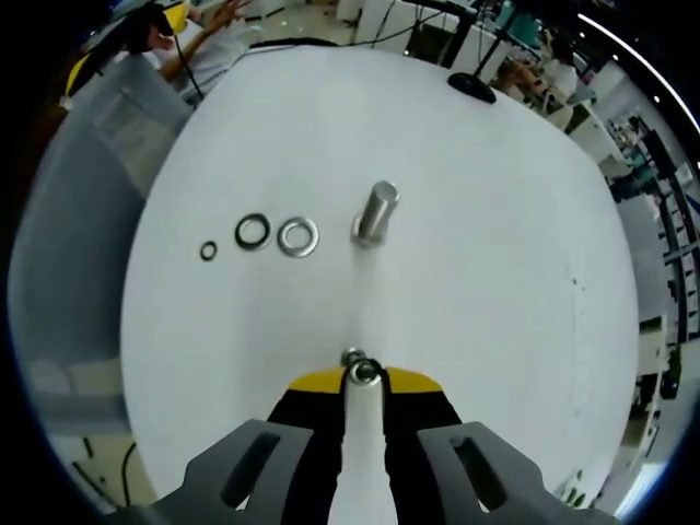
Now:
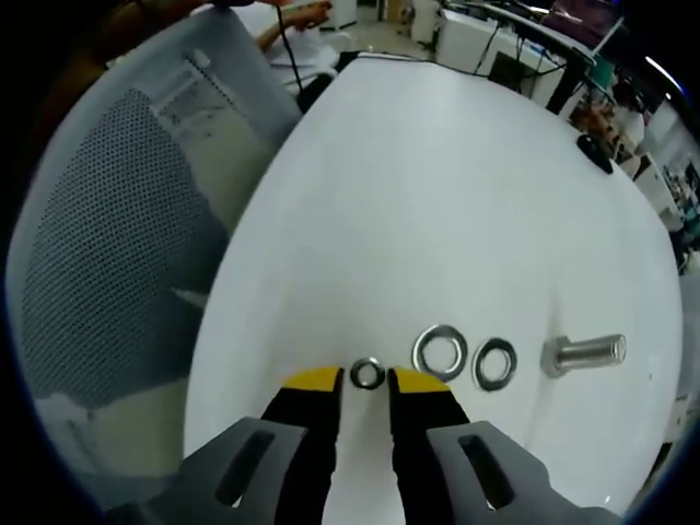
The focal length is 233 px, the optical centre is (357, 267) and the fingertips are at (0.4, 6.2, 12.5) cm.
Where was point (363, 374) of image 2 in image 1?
[206, 250]
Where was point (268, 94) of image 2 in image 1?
[171, 105]
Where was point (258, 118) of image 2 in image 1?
[166, 122]
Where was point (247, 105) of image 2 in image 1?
[160, 114]
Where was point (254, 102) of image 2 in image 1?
[162, 112]
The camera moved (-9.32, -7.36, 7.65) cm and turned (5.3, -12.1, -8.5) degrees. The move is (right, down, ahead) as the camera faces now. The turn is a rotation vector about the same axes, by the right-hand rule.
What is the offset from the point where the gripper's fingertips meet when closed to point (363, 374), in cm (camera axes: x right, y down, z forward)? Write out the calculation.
Match in image 1: (206, 250)
Lens distortion: too large to triangulate
Depth ≈ 12.1 cm
Right of the camera ≈ 0.4 cm
Down from the camera ≈ 6.0 cm
From the fingertips = (right, down, depth) - fingertips = (0.4, 6.0, 12.1) - (0.4, 6.2, 12.5) = (0.0, -0.2, -0.4) cm
Between the fingers? yes
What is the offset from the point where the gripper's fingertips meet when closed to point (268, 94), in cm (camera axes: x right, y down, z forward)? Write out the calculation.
Match in image 1: (171, 105)
Lens distortion: too large to triangulate
Depth ≈ 16.4 cm
Right of the camera ≈ -8.5 cm
Down from the camera ≈ -16.4 cm
From the fingertips = (right, down, depth) - fingertips = (-8.5, -16.4, 16.4) - (0.4, 6.2, 12.5) = (-8.9, -22.6, 3.9) cm
Between the fingers? no
